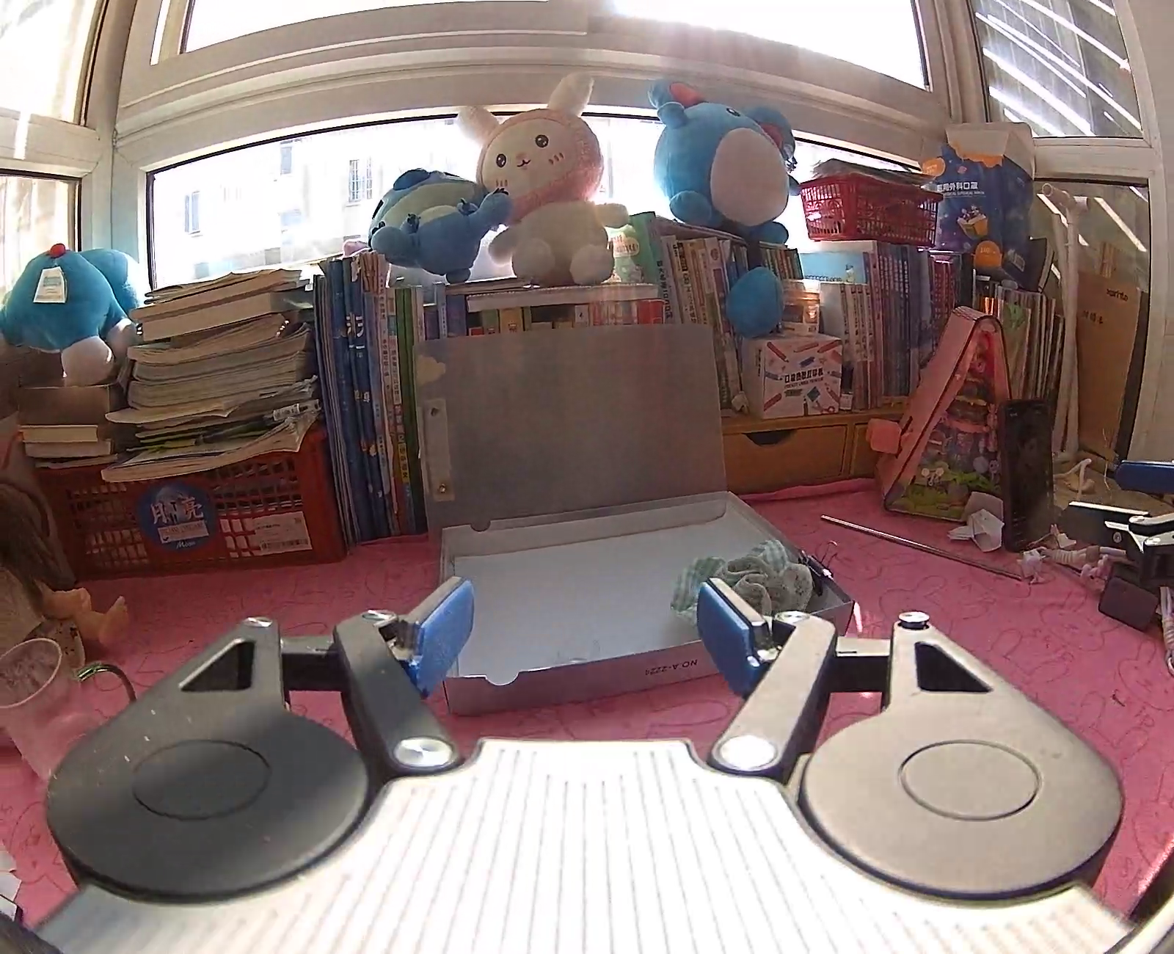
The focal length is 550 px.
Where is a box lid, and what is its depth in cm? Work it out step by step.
Location: (585, 419)
Edges: (420, 437), (719, 409)
Apparent size = sqrt((719 - 420)**2 + (437 - 409)**2) = 300 px
True size ~ 31.4 cm
Distance from the camera = focal length * true size / apparent size = 550 * 31.4 / 300 = 57.6 cm
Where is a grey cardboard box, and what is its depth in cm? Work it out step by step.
Location: (572, 452)
Edges: (431, 529), (737, 498)
Apparent size = sqrt((737 - 431)**2 + (529 - 498)**2) = 308 px
True size ~ 31.5 cm
Distance from the camera = focal length * true size / apparent size = 550 * 31.5 / 308 = 56.2 cm
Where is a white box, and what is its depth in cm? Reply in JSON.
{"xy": [789, 372], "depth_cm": 62.3}
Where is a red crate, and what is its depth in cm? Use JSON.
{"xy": [853, 207], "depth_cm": 61.9}
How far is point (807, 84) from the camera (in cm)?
65.3
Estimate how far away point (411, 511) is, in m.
0.55
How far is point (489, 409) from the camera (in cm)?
54.0
